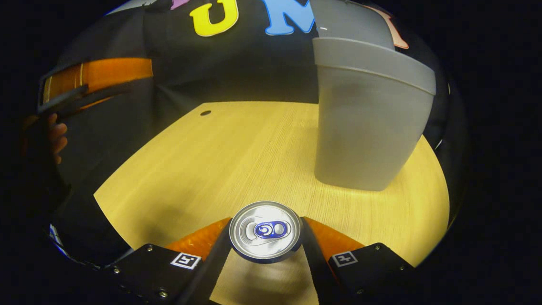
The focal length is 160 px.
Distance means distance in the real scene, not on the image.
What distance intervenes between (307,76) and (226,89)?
36.2 centimetres

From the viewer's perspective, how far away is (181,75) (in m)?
0.57

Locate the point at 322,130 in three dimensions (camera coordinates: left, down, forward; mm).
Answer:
(-82, -41, 232)

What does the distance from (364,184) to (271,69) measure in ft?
1.79

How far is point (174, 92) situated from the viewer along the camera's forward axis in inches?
24.85

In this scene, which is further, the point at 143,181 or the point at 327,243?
the point at 143,181

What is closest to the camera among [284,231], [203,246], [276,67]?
[203,246]

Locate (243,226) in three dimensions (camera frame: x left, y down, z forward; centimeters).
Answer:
(2.4, 7.5, 12.0)

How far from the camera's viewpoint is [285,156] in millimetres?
370

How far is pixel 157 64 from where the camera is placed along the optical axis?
505mm

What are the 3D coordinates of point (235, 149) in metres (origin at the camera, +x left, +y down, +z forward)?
(0.094, -0.009, 0.401)

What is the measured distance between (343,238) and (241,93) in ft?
2.25

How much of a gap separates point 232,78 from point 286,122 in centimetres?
35.1

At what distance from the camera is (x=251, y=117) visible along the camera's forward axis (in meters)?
0.53

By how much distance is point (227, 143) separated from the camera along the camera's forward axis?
424mm

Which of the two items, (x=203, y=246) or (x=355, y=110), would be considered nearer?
(x=203, y=246)

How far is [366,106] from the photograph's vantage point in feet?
0.52

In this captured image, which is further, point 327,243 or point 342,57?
point 342,57

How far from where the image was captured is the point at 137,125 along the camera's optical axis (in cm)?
68.0

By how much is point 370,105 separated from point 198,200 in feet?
1.16

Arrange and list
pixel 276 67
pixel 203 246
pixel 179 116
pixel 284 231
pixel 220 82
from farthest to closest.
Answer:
pixel 179 116 > pixel 220 82 > pixel 276 67 > pixel 284 231 > pixel 203 246

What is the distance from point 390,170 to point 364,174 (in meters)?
0.06

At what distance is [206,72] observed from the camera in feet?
1.88
